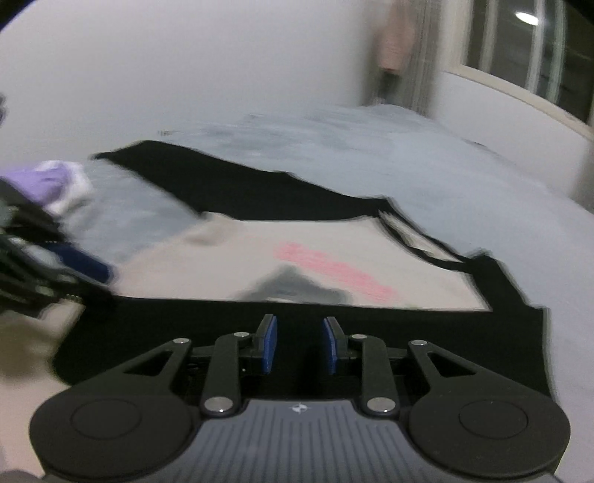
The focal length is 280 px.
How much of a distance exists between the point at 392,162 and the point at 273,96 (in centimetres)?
121.7

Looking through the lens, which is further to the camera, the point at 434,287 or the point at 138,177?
the point at 138,177

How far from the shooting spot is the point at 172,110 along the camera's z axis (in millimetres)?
1023

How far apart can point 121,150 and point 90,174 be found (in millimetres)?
101

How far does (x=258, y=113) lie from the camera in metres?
1.417

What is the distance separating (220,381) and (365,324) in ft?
0.491

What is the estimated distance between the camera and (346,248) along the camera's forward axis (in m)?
0.275

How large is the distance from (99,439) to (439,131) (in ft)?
4.291

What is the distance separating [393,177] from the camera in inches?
18.39

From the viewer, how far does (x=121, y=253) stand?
236 mm

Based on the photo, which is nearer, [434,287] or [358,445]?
[358,445]

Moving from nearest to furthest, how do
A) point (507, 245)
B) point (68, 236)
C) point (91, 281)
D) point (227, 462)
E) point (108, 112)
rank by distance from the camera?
point (227, 462) < point (91, 281) < point (68, 236) < point (507, 245) < point (108, 112)

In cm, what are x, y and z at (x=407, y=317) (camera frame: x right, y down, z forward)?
(8.5, 4.7, 20.6)

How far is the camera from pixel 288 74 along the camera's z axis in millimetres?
1415

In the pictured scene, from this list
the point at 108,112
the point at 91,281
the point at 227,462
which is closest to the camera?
the point at 227,462

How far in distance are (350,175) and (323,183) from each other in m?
0.072

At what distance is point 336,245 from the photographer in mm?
278

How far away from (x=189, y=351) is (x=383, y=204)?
0.303m

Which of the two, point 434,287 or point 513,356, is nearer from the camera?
point 513,356

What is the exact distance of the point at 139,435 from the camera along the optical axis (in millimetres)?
39

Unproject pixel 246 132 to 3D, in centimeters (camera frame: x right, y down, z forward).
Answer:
(-12.0, -27.8, 55.8)

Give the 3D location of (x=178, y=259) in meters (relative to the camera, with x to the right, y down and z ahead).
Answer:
(-0.112, 0.001, 0.237)

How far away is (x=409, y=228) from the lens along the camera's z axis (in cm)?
31.5
